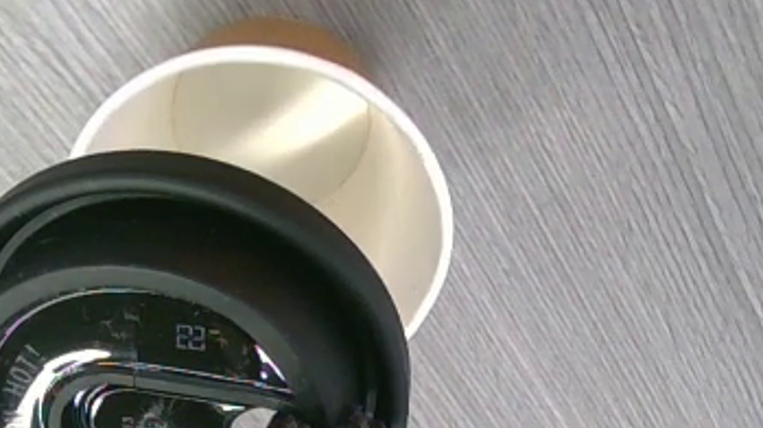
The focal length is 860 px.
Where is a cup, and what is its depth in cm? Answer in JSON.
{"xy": [272, 97], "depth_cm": 27.0}
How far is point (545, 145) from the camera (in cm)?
28.3
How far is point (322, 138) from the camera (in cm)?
27.7
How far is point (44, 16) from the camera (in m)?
0.253
